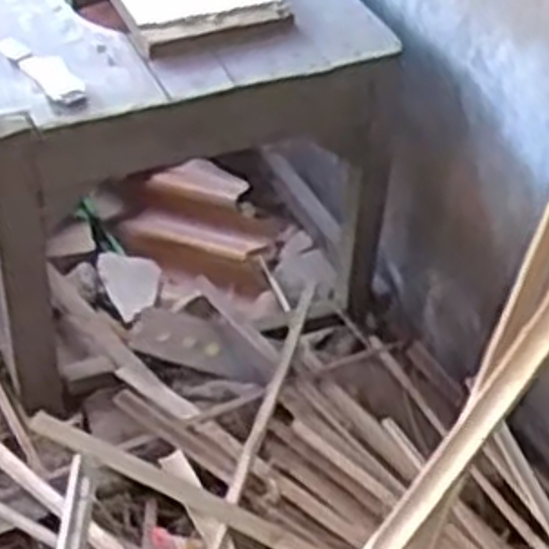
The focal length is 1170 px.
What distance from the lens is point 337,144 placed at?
3.710ft

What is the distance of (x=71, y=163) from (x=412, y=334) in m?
0.508

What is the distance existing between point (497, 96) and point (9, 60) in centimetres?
45.1

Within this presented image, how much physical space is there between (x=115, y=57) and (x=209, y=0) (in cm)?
11.3

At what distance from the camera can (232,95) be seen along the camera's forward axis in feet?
3.457

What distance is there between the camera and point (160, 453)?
3.888 feet

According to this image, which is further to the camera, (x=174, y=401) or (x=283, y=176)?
(x=283, y=176)

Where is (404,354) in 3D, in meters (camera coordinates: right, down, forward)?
(0.146, 0.089, 1.316)

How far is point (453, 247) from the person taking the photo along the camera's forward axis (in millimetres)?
1254

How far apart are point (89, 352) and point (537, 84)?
0.606 metres

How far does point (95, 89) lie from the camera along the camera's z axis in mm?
1041

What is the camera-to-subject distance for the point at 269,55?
43.37 inches

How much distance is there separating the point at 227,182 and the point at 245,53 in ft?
1.398

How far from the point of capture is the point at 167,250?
4.904ft

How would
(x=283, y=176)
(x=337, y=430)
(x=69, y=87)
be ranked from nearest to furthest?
(x=69, y=87)
(x=337, y=430)
(x=283, y=176)

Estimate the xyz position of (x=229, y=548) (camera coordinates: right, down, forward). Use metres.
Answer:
(-0.043, 0.257, 1.112)

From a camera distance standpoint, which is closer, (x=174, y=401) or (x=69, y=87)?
(x=69, y=87)

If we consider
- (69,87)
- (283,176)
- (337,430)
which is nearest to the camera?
(69,87)

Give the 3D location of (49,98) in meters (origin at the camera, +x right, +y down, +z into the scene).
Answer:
(-0.200, -0.156, 1.036)

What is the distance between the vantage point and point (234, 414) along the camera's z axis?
1.220 m

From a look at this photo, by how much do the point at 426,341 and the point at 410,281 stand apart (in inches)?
2.91

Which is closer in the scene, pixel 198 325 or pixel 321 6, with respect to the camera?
pixel 321 6

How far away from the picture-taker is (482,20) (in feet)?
3.522
